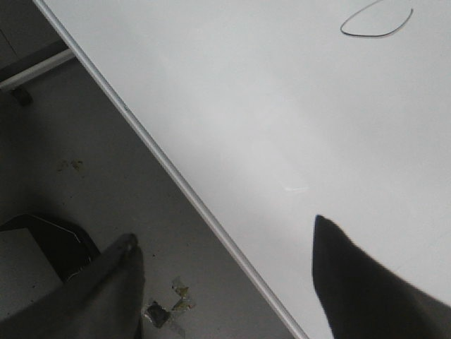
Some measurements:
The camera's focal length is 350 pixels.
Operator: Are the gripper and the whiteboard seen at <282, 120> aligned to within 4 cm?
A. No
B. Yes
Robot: A.
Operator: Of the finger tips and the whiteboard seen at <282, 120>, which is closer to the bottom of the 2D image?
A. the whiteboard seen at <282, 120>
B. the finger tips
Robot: B.
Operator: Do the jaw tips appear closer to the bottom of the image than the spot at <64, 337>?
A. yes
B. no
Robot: B.
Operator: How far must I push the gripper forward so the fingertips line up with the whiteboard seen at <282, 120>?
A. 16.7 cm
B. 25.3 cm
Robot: B.
